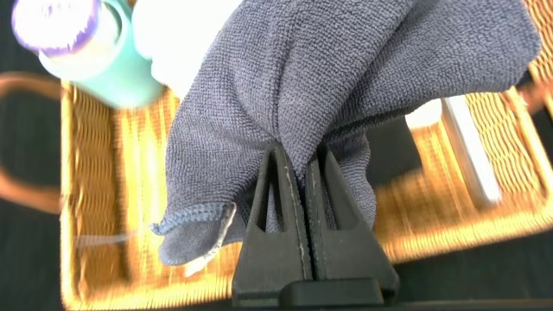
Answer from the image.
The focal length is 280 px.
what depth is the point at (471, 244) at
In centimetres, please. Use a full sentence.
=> From the lens, the point at (471, 244) is about 27.1 cm away.
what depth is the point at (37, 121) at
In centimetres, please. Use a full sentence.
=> From the lens, the point at (37, 121) is about 34.2 cm away.
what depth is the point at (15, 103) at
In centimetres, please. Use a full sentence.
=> From the lens, the point at (15, 103) is about 34.6 cm away.
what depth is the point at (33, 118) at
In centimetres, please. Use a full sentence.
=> From the lens, the point at (33, 118) is about 34.3 cm away.
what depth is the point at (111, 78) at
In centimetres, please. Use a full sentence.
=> From the lens, the point at (111, 78) is about 24.1 cm away.
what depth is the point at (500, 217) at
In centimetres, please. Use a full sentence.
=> From the lens, the point at (500, 217) is about 22.5 cm away.
